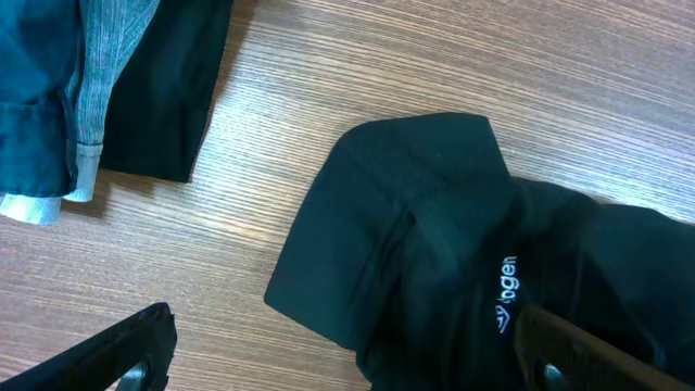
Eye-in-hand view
**Question:** Need to align with the black fabric at pixel column 39, row 26: what's my horizontal and vertical correction?
**Answer:** left: 4.7 inches / up: 2.8 inches

**Question:** Distance the end effector must still advance to come level with the black fabric at pixel column 39, row 26?
**Answer:** approx. 3.2 inches

**Question:** Please say if the dark fabric at pixel column 165, row 85 is on the left or right of the tool.
**Answer:** left

**Question:** Looking at the wrist feed, should the fingers be moved up or down to point at the dark fabric at pixel column 165, row 85?
**Answer:** up

**Question:** Tell me how far into the scene the dark fabric at pixel column 165, row 85 sits, measured from the camera.
**Answer:** approx. 7.5 inches

